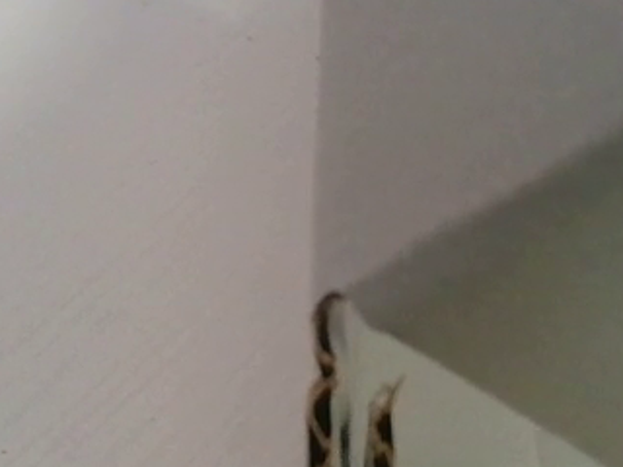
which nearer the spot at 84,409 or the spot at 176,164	The spot at 84,409
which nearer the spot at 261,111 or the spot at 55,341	The spot at 55,341
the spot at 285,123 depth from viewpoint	197 mm
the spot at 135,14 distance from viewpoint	211 mm
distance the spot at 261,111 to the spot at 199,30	34 mm
